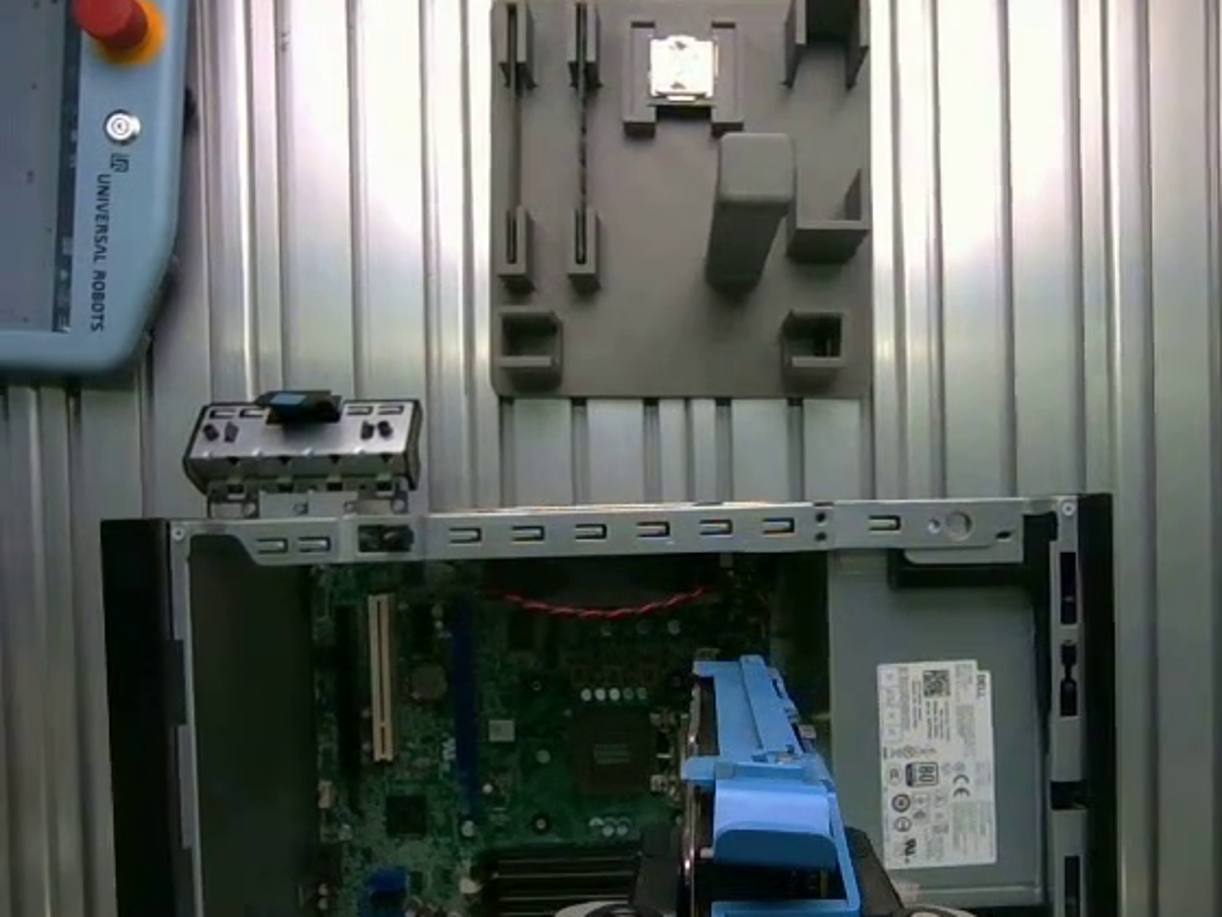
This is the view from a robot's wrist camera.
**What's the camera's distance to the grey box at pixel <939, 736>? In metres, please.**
About 0.320 metres from the camera.

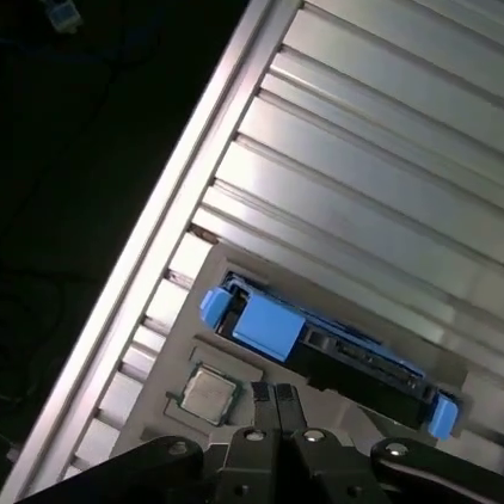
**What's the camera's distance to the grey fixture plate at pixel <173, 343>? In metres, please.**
About 0.353 metres from the camera.

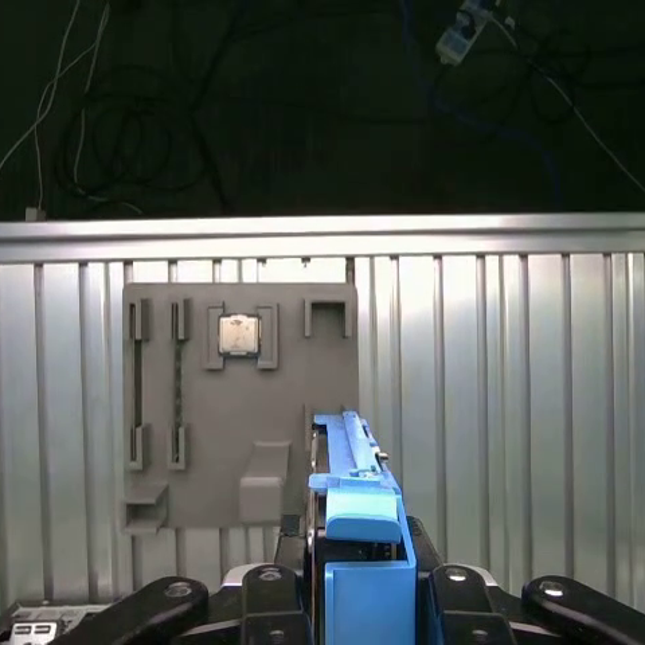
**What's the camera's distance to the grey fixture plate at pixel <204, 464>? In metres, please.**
About 0.467 metres from the camera.

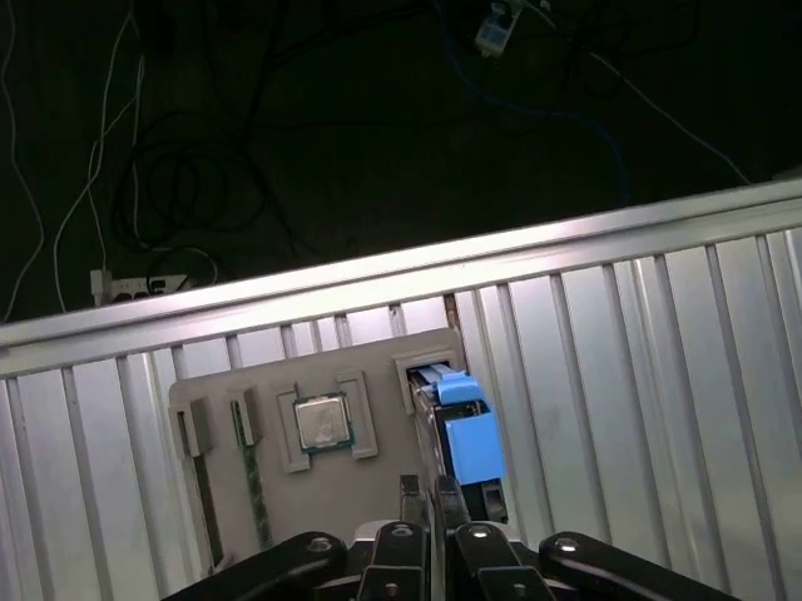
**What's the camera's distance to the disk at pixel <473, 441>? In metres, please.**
About 0.198 metres from the camera.

